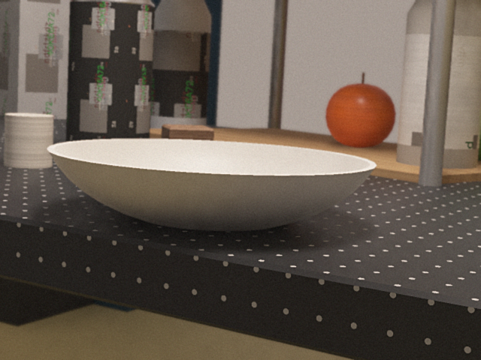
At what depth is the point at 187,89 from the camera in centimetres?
98.9

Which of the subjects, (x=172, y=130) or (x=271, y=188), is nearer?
(x=271, y=188)

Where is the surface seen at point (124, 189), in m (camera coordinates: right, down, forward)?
(-0.049, 0.004, 0.377)

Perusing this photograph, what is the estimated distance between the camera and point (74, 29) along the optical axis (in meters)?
0.69

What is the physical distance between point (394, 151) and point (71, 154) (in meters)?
0.42

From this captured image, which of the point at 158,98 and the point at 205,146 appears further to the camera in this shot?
the point at 158,98

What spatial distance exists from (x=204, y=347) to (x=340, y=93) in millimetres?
1884

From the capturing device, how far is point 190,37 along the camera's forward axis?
3.223 ft

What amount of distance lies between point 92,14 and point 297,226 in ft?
1.05

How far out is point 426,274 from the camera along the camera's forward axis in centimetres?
34.1

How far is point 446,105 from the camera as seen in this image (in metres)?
0.61

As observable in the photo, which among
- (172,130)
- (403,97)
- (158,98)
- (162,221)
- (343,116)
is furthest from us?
(158,98)

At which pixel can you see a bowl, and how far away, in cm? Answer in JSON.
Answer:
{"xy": [210, 190], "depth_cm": 36.5}

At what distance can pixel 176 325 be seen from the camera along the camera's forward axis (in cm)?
281.0

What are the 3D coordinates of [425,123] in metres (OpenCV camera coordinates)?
(0.127, -0.039, 0.616)

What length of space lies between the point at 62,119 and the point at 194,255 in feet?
2.46

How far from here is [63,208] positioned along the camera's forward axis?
44.6cm

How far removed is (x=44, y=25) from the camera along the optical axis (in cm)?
105.1
